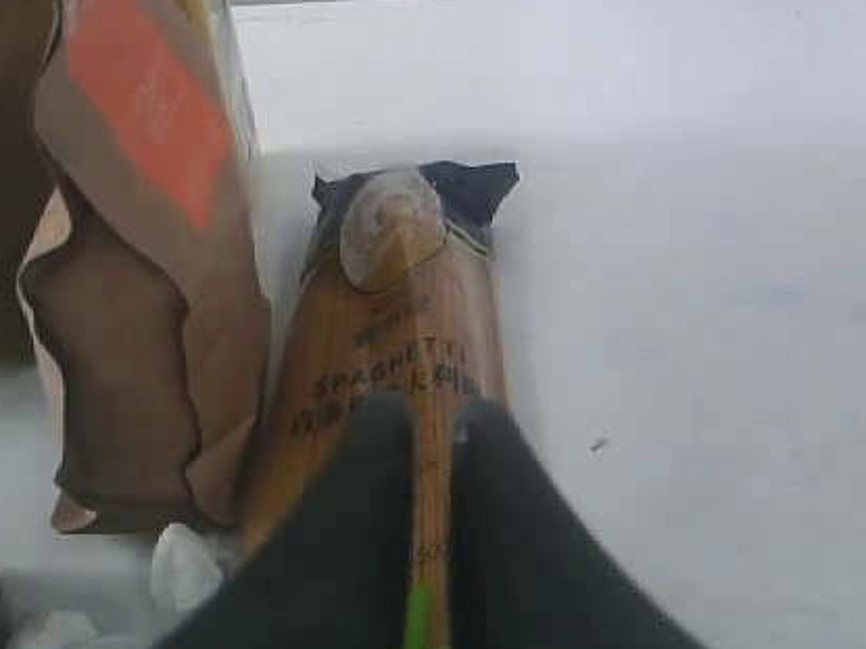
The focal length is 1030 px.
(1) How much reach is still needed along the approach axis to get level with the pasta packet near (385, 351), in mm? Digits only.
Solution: 214
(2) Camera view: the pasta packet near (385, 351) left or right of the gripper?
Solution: left
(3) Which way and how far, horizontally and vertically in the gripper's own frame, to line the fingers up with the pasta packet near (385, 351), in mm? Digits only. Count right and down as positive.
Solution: (-14, 101)
